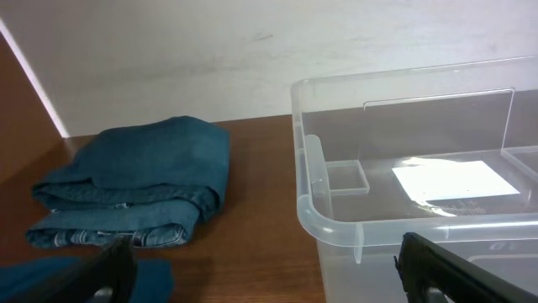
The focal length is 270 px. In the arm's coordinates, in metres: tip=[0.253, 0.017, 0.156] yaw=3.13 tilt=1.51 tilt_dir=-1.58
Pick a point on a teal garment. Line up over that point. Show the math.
Teal garment: at (139, 188)
Where the gripper would land: below the image
Error right in the image ~ -0.186 m
Error up in the image ~ 0.221 m
Image right, in the arm's axes = (cos(yaw), sin(yaw)) = (cos(3.13), sin(3.13)) = (-1.000, 0.012)
Image up, in the arm's axes = (-sin(yaw), cos(yaw)) = (-0.012, -1.000)
Move = error right * image right + error up * image up = -0.186 * (-1.000, 0.012) + 0.221 * (-0.012, -1.000) = (0.183, -0.223) m
Target = tip + move = (0.253, 0.017) + (0.183, -0.223) = (0.436, -0.206) m
Length of the move = sqrt(0.183**2 + (-0.223)**2) = 0.288 m
Lined up already (within 0.02 m)? 0.288 >= 0.02, so no
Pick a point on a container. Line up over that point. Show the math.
Container: at (415, 137)
Where the gripper would land: below the image
Error right in the image ~ 0.202 m
Error up in the image ~ 0.291 m
Image right, in the arm's axes = (cos(yaw), sin(yaw)) = (cos(3.13), sin(3.13)) = (-1.000, 0.012)
Image up, in the arm's axes = (-sin(yaw), cos(yaw)) = (-0.012, -1.000)
Move = error right * image right + error up * image up = 0.202 * (-1.000, 0.012) + 0.291 * (-0.012, -1.000) = (-0.205, -0.289) m
Target = tip + move = (0.253, 0.017) + (-0.205, -0.289) = (0.048, -0.272) m
Length of the move = sqrt((-0.205)**2 + (-0.289)**2) = 0.354 m
Lined up already (within 0.02 m)? 0.354 >= 0.02, so no
